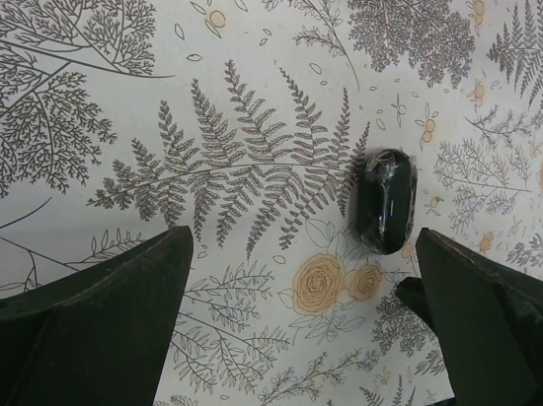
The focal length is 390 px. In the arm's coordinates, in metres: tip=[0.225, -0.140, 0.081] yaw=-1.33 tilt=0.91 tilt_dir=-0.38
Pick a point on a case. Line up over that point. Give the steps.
Case: pixel (383, 200)
Where the gripper would land: (232, 208)
Error right in the image ≈ 0.084 m
Error up in the image ≈ -0.001 m
Image right, in the arm's axes = (cos(yaw), sin(yaw)) = (cos(-1.33), sin(-1.33)) = (0.238, -0.971)
Image up, in the arm's axes = (-sin(yaw), cos(yaw)) = (0.971, 0.238)
Move = error right × image right + error up × image up = 0.084 × (0.238, -0.971) + (-0.001) × (0.971, 0.238) = (0.019, -0.082) m
Target = tip + move = (0.225, -0.140) + (0.019, -0.082) = (0.244, -0.222) m
Length of the move = √(0.019² + (-0.082)²) = 0.084 m
Lined up before the move (within 0.02 m)? 0.084 ≥ 0.02, so no
